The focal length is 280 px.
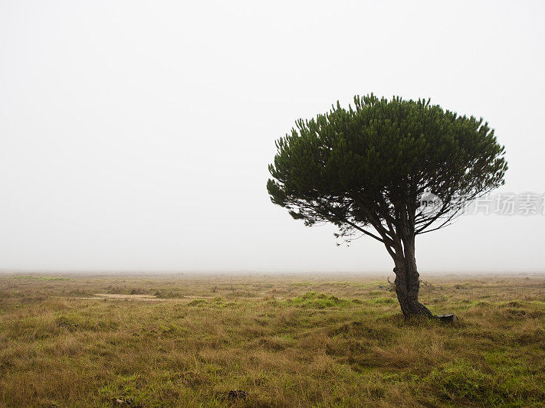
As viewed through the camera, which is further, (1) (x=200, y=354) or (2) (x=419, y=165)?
(2) (x=419, y=165)

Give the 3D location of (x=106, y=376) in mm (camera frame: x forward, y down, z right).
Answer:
(7642, 4650, -4451)

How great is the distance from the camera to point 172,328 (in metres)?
12.8

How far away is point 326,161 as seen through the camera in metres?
13.0

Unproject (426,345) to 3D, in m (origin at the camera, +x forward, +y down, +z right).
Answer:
(9.24, 4.86, 5.30)

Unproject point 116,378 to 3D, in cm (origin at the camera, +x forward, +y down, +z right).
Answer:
(744, 459, -410)

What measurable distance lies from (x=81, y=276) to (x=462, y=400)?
9823 cm

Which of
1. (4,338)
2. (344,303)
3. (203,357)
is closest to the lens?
(203,357)

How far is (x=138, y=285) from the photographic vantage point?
45343 millimetres

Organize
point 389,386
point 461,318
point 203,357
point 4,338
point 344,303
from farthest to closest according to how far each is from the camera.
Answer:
point 344,303 → point 461,318 → point 4,338 → point 203,357 → point 389,386

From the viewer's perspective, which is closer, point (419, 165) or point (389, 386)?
point (389, 386)

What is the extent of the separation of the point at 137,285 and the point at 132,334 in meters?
40.0

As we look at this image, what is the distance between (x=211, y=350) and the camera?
32.2 ft

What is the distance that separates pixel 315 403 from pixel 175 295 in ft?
87.8

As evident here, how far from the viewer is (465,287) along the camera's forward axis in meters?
31.1

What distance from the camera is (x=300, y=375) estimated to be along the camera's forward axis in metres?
7.21

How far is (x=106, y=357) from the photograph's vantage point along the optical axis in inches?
364

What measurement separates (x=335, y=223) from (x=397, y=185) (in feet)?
16.3

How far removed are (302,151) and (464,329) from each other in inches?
413

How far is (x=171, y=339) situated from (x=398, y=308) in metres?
14.3

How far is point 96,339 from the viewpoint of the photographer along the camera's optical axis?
1112 centimetres

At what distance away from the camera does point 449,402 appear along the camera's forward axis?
5.86 m

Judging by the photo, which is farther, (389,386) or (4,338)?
(4,338)
